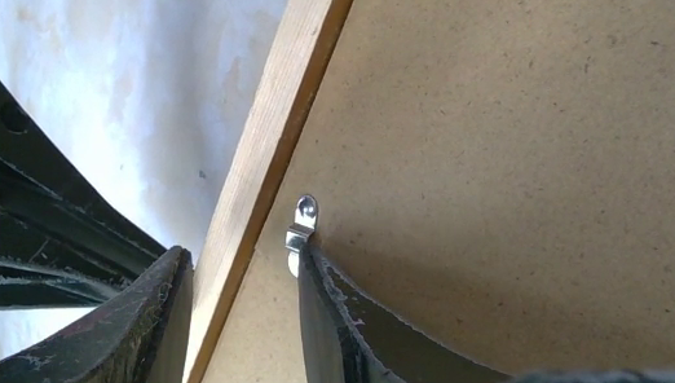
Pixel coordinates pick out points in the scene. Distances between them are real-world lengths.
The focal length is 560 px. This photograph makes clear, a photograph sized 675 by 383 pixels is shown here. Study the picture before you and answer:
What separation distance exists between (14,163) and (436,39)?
11.4 centimetres

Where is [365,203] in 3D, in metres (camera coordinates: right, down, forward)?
(0.006, 0.003, 0.141)

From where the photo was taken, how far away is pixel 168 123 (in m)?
0.22

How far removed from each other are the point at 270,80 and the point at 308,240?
0.04m

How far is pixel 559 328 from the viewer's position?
114mm

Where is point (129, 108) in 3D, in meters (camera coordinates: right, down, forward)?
(-0.093, -0.037, 0.240)

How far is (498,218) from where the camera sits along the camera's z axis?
12.0 centimetres

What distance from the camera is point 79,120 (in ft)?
0.91

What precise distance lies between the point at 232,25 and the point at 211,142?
43mm

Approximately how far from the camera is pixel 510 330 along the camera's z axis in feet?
0.40

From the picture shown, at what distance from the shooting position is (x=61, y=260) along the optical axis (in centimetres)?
15.0

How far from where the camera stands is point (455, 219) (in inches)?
4.96

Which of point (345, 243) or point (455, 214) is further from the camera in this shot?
point (345, 243)

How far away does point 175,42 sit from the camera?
0.21 meters

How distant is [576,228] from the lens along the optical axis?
110 millimetres

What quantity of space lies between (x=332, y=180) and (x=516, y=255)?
0.05 meters

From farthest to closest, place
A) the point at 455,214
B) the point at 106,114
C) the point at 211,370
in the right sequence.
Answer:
the point at 106,114
the point at 211,370
the point at 455,214

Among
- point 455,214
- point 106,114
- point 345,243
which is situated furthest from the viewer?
point 106,114

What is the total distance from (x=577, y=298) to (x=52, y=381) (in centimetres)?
9.2

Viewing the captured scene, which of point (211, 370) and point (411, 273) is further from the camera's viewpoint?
point (211, 370)

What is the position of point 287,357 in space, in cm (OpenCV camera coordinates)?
(-1.5, 4.9, 16.4)

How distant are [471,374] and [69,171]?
0.13 meters

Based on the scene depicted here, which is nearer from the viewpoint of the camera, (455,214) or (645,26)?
(645,26)
